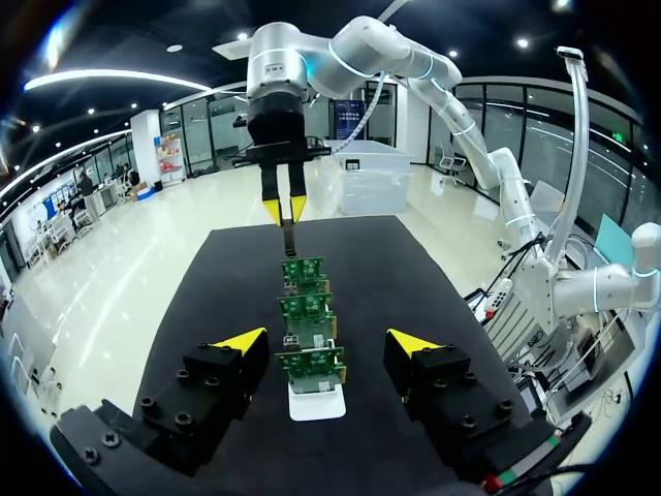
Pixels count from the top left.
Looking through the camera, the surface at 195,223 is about 2603 mm away.
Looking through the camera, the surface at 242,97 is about 4138 mm away.
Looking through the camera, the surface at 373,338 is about 367 mm away.
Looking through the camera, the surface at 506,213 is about 561 mm away.
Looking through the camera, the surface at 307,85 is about 259 mm away.
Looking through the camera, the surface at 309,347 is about 305 mm away.
